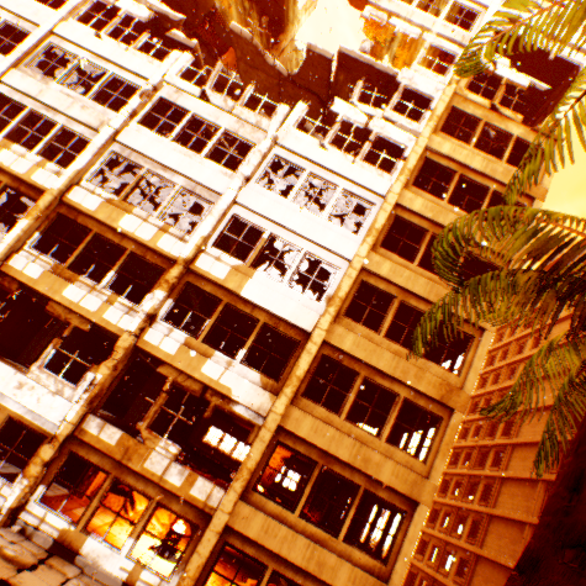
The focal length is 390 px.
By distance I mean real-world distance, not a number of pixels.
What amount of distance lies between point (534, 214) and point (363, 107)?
14352 mm

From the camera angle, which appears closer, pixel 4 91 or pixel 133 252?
pixel 133 252

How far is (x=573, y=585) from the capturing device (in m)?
0.99

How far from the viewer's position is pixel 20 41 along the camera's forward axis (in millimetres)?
18487

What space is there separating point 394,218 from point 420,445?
8113 mm

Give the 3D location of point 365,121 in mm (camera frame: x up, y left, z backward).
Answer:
(6668, -2860, -16464)

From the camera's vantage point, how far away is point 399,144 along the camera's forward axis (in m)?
16.2

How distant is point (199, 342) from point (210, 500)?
460cm

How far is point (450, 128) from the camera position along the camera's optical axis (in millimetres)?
22141

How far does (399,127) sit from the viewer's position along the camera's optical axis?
1645 centimetres

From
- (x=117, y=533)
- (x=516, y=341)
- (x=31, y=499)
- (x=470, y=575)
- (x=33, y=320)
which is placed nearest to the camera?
(x=31, y=499)

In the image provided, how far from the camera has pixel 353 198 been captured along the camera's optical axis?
16231 mm

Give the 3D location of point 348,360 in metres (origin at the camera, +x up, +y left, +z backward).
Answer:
(-2.22, -1.76, -12.43)

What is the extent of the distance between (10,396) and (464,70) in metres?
13.0

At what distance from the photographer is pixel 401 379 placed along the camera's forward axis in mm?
12234

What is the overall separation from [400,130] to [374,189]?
3.24m

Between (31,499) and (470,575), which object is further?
(470,575)

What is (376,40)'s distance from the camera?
20374 mm

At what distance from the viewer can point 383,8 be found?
1893 centimetres

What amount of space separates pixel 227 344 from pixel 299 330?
31.3 ft

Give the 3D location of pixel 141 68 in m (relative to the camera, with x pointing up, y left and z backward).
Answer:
(8.58, 5.91, -16.17)

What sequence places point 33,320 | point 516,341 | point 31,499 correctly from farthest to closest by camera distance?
point 516,341
point 33,320
point 31,499
